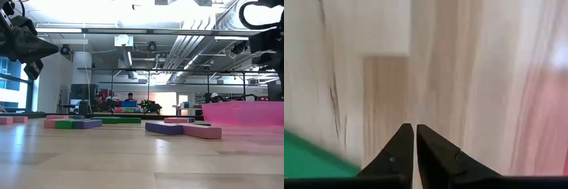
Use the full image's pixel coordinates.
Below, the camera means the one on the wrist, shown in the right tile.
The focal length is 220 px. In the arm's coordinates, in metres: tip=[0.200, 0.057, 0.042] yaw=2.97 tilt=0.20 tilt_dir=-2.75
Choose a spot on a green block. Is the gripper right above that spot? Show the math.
Green block: at (295, 155)
Going straight down, the gripper lands at: (399, 101)
Offset right in the picture ≈ -0.076 m
Offset up in the picture ≈ -0.032 m
Picture right, in the arm's axes = (cos(yaw), sin(yaw)) = (cos(2.97), sin(2.97)) = (-0.985, 0.171)
Picture up, in the arm's axes = (-sin(yaw), cos(yaw)) = (-0.171, -0.985)
Move = offset right × picture right + offset up × picture up = -0.076 × (-0.985, 0.171) + (-0.032) × (-0.171, -0.985) = (0.080, 0.019) m
New position = tip + move = (0.200, 0.057) + (0.080, 0.019) = (0.280, 0.076) m
Length of the move = √(0.080² + 0.019²) = 0.082 m
Lined up (within 0.02 m)? 0.082 ≥ 0.02, so no
